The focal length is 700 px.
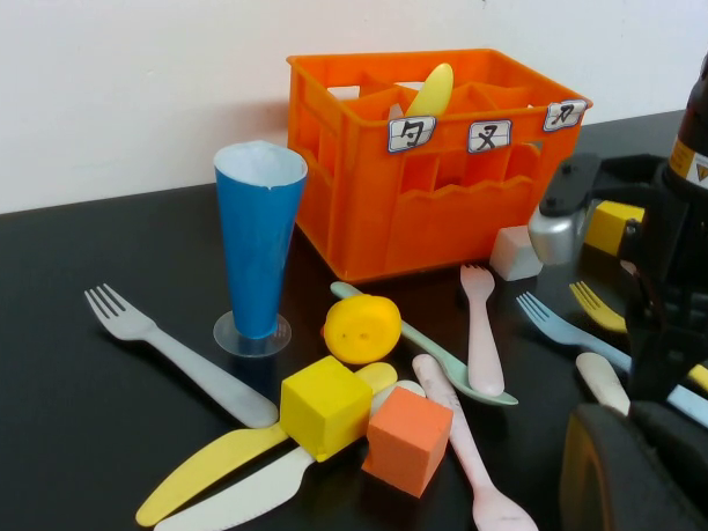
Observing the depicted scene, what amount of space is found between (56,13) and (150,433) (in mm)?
310

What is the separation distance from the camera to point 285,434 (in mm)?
389

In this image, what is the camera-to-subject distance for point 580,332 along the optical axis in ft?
1.651

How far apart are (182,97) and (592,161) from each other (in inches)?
13.43

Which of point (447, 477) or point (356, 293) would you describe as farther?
point (356, 293)

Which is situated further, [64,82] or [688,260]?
[64,82]

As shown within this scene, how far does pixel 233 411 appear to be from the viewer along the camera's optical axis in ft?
1.306

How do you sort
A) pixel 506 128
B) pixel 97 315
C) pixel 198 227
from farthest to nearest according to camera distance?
pixel 198 227, pixel 506 128, pixel 97 315

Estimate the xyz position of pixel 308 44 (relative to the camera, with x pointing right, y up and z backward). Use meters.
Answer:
(-0.040, 0.193, -0.616)

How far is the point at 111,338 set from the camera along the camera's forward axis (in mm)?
451

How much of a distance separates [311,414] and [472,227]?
0.808 ft

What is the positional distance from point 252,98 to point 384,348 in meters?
0.280

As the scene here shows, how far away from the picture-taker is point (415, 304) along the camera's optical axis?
525mm

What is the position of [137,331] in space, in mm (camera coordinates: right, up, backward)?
(-139, -42, -447)

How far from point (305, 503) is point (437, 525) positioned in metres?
0.069

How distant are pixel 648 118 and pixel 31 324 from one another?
31.79 inches

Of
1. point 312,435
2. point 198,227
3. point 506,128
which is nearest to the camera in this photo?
point 312,435

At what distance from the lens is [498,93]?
1.883 ft

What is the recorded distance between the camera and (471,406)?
1.423ft

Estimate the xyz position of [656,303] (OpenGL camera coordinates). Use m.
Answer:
(0.170, -0.022, -0.396)

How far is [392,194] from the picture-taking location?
0.504 m

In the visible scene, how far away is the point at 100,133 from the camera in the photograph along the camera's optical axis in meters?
0.563

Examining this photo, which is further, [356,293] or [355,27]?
[355,27]
